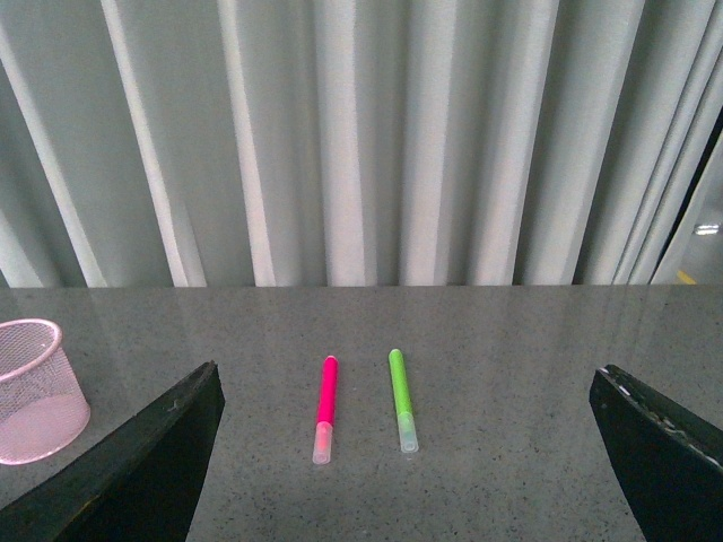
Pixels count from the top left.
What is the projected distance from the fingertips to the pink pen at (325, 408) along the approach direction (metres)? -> approx. 0.24 m
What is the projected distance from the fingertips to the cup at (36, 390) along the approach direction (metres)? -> approx. 0.19 m
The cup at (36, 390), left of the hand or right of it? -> left
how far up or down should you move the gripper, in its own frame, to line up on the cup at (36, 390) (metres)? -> down by 0.20 m
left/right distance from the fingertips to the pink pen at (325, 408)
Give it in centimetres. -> left by 4 cm
